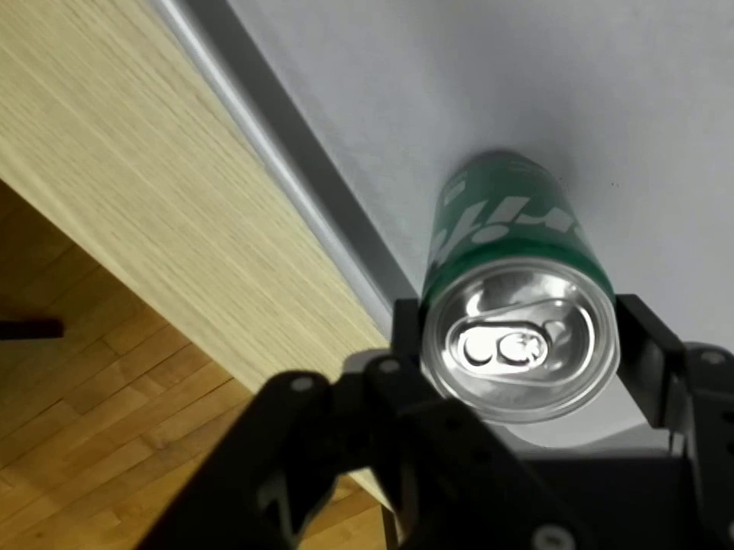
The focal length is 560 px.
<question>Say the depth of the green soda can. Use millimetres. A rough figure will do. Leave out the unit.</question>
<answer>151</answer>
